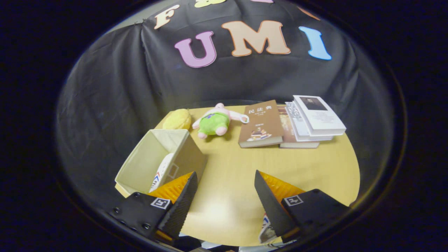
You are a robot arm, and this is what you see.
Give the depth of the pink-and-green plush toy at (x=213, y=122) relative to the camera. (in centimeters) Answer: 47.3
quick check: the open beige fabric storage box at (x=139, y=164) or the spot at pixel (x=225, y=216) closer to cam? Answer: spot at pixel (x=225, y=216)
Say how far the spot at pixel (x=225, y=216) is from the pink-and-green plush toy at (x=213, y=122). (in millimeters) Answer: 406
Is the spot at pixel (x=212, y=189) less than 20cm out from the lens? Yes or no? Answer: no
